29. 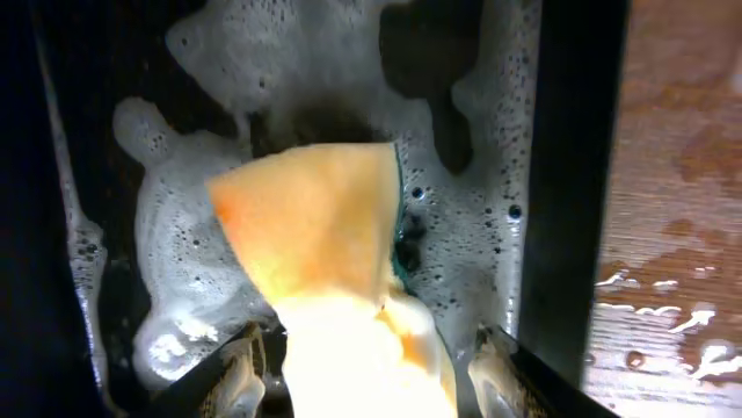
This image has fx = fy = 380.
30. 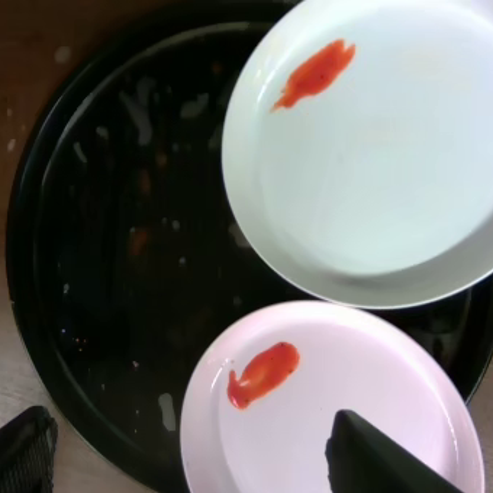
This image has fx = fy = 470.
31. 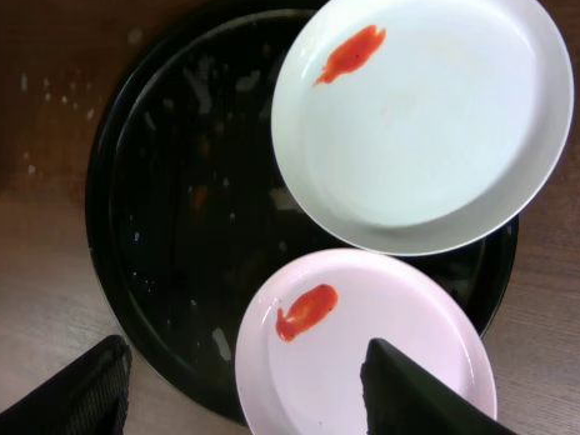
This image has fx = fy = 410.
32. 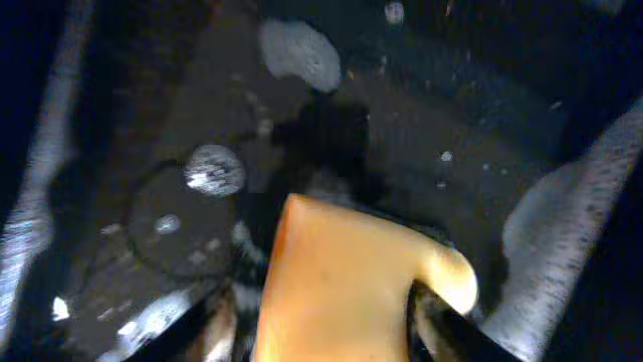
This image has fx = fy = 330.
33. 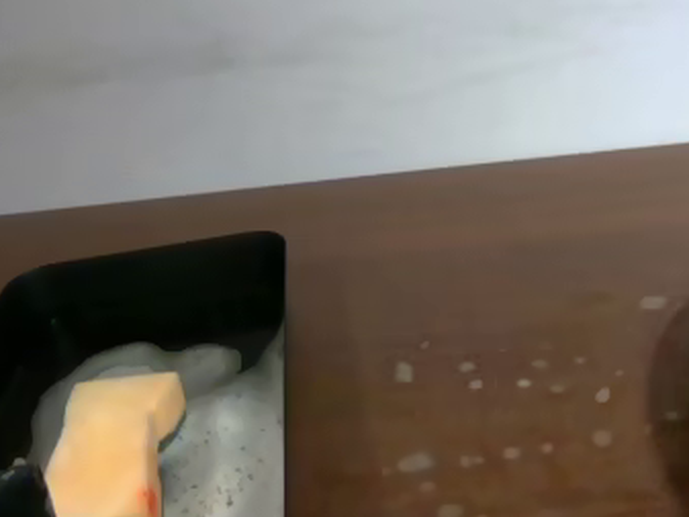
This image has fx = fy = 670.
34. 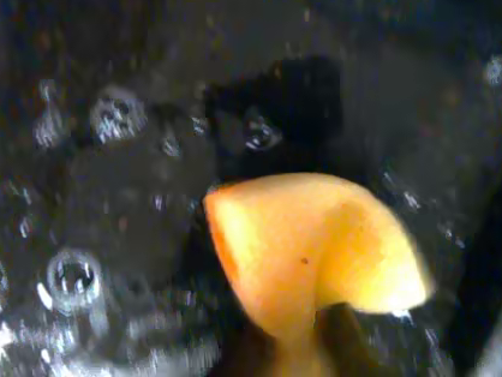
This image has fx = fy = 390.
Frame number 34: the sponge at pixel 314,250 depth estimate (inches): 3
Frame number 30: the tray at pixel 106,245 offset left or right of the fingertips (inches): 3 to the left
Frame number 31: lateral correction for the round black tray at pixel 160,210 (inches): 3 to the left
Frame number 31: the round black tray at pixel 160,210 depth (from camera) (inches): 15
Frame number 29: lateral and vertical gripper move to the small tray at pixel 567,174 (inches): 3 to the right and 1 up
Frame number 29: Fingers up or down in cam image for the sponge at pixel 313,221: up
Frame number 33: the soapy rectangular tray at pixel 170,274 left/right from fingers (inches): 6 to the left
